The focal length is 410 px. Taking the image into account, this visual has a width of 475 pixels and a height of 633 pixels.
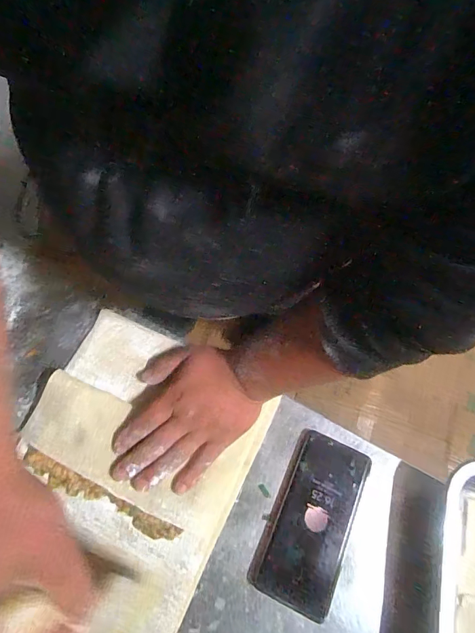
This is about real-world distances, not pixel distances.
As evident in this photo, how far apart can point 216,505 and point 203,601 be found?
8.9 centimetres

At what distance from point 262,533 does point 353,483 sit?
0.359 feet

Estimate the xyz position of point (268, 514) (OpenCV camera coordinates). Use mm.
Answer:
(32, 210, 454)

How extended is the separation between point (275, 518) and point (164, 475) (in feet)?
0.419

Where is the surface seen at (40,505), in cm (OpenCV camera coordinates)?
(-13.0, 12.4, 27.4)

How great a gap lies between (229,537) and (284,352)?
0.211 meters

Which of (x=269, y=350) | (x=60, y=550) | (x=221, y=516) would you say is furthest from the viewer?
(x=221, y=516)

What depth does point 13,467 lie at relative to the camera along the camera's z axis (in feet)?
0.892

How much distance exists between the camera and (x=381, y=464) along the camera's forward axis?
465 millimetres

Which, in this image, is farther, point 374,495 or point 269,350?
point 374,495

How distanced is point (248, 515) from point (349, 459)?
0.410ft

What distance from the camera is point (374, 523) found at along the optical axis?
1.462 ft

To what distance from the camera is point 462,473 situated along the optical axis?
0.430 m

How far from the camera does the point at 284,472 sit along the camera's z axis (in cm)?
46.8

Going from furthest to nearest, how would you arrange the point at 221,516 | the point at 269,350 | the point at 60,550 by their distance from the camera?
the point at 221,516 → the point at 269,350 → the point at 60,550

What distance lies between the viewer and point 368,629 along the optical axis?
1.368ft

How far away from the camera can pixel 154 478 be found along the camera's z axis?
0.427 meters

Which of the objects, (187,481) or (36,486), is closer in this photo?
(36,486)

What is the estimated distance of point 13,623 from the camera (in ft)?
0.797

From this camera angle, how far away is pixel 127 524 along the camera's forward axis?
0.436 meters

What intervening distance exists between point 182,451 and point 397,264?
28.1 cm

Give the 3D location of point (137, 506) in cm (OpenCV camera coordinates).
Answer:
(-10.2, 19.3, 42.7)
